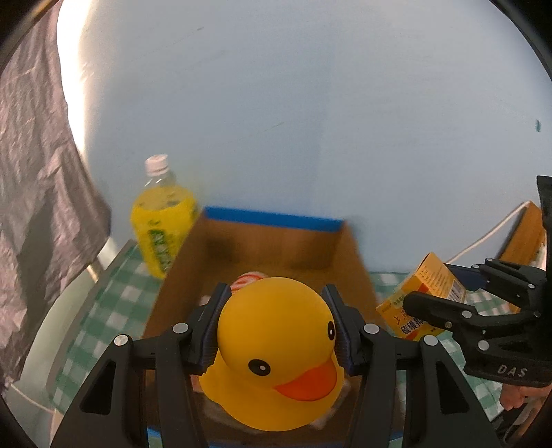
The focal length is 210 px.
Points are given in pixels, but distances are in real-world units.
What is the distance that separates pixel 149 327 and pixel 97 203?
0.363 m

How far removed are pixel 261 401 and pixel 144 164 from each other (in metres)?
0.369

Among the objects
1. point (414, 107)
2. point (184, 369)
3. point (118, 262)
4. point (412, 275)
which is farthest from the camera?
point (118, 262)

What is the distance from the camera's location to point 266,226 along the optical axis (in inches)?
12.90

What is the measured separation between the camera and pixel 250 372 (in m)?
0.072

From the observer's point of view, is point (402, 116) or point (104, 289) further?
point (104, 289)

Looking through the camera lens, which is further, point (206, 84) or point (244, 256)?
point (244, 256)

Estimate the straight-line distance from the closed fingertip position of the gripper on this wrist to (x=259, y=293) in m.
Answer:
0.048

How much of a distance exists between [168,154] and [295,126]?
0.199m

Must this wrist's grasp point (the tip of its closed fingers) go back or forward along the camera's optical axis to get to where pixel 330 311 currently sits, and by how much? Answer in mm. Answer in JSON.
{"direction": "back", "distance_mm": 37}

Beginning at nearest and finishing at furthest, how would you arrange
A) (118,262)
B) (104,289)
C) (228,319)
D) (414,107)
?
(228,319), (414,107), (104,289), (118,262)

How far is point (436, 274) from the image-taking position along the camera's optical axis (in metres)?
0.128

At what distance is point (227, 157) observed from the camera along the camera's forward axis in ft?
0.959

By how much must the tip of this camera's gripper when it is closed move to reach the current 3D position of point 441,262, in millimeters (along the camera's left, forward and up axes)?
(-143, 10, 10)

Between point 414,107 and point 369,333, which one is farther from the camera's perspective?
point 414,107

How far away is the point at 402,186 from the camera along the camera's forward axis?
0.295 metres

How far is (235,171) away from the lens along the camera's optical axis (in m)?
0.304

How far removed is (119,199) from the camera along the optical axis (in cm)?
34.3

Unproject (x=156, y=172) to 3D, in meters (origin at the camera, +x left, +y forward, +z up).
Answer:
(0.150, 0.232, 0.076)

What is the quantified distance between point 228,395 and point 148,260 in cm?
26.7

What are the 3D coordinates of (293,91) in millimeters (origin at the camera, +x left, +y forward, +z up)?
(-24, 233, 184)

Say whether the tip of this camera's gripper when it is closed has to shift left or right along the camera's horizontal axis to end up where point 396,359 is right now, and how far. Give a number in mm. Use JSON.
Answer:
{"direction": "right", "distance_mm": 45}

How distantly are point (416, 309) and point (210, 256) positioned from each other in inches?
12.70

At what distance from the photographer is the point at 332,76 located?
0.705 feet

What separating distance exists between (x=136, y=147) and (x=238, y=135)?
0.601 feet

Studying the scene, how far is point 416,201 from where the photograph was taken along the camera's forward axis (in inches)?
12.10

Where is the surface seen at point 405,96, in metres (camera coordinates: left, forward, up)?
(-0.184, 0.213, 0.194)
